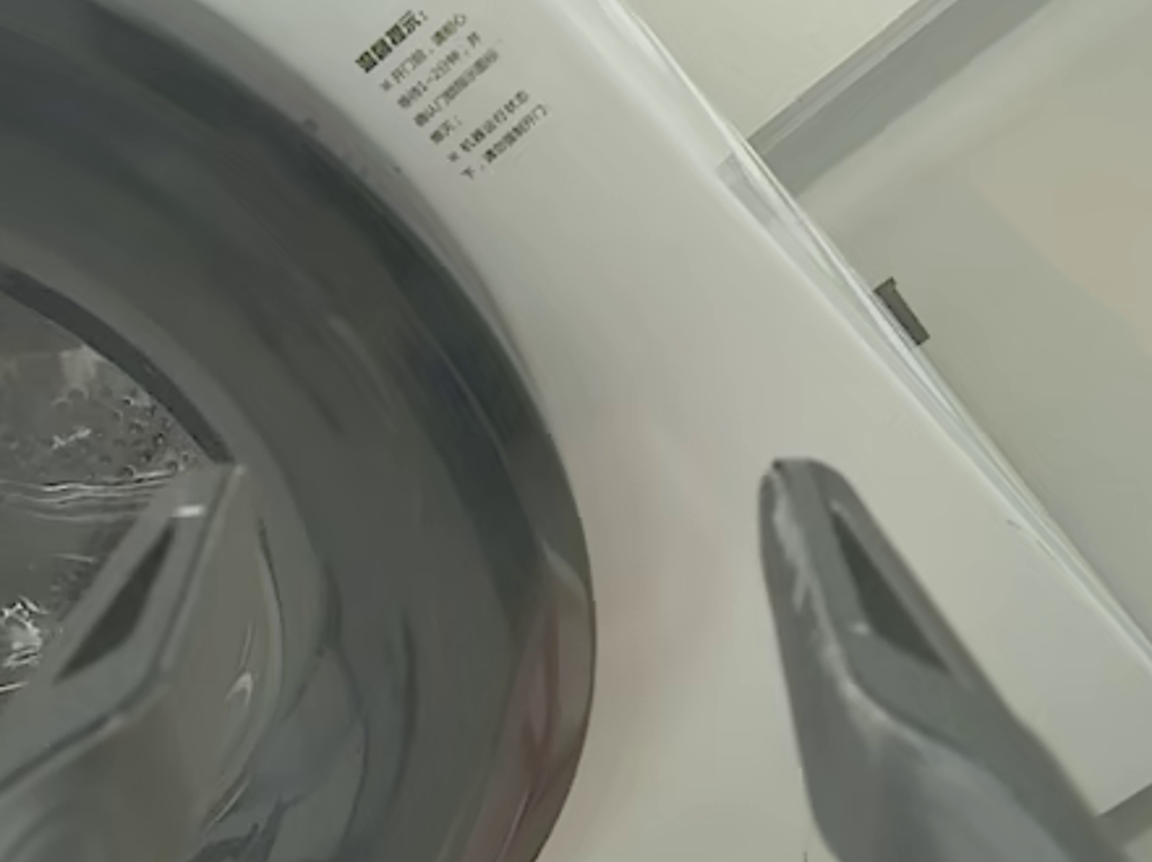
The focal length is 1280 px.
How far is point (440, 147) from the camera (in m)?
0.366
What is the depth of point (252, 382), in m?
0.385
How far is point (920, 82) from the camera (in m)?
1.083
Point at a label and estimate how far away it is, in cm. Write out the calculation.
Position in the image: (429, 61)
Edge pixels: (395, 21), (513, 147)
Span in pixels = √((513 − 395)² + (147 − 21)²) = 173 px
Real span ≈ 4.7 cm
Depth = focal length × real span / span in pixels = 1280 × 4.7 / 173 = 34.8 cm
